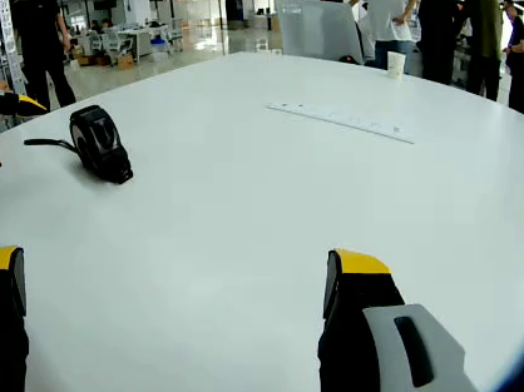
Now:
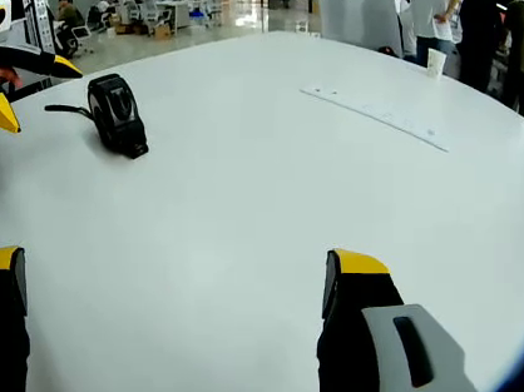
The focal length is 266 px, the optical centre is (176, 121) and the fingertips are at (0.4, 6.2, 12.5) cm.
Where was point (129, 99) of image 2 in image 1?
[112, 128]
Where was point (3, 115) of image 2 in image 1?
out of view
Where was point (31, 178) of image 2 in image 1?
[21, 210]
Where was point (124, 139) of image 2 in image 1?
[110, 166]
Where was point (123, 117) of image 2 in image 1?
[107, 145]
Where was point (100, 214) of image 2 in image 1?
[95, 238]
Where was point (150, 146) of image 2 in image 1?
[134, 171]
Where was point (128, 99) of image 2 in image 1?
[111, 128]
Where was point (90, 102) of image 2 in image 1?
[73, 133]
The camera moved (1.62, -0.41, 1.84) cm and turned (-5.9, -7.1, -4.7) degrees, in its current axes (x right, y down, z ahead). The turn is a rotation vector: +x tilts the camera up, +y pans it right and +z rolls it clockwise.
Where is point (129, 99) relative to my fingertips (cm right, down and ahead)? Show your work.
In image 1: (112, 128)
Lens distortion: too large to triangulate
Estimated depth ~ 31.3 cm
Right of the camera = (x - centre x) * depth / focal length = (129 - 176) * 31.3 / 266 = -5.5 cm
Down from the camera = (y - centre y) * depth / focal length = (99 - 121) * 31.3 / 266 = -2.6 cm
From the fingertips = (right, down, depth) - fingertips = (-5.5, -2.6, 31.3) - (0.4, 6.2, 12.5) = (-5.9, -8.8, 18.8) cm
Would closing now pinch that exact spot? no
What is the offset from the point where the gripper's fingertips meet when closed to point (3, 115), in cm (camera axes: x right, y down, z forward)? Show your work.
In image 1: out of view, so can't triangulate
Estimated depth ~ 22.5 cm
Right of the camera ~ -17.3 cm
Down from the camera ~ -0.6 cm
From the fingertips = (right, down, depth) - fingertips = (-17.3, -0.6, 22.5) - (0.4, 6.2, 12.5) = (-17.7, -6.8, 10.0) cm
Would closing now pinch that exact spot? no
